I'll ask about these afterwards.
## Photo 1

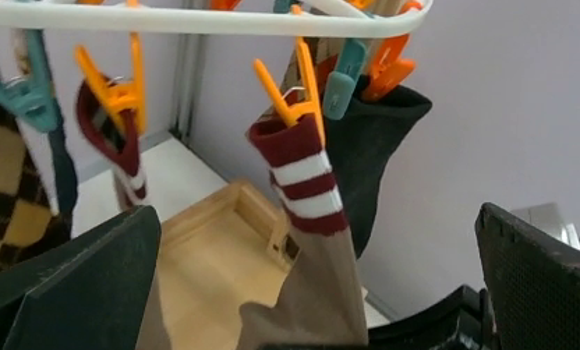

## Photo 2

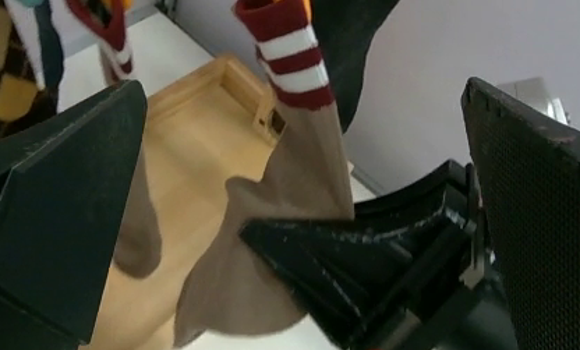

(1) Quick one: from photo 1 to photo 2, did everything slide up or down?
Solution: up
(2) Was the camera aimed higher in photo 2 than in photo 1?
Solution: no
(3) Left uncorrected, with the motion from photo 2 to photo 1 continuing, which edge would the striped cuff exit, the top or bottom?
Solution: bottom
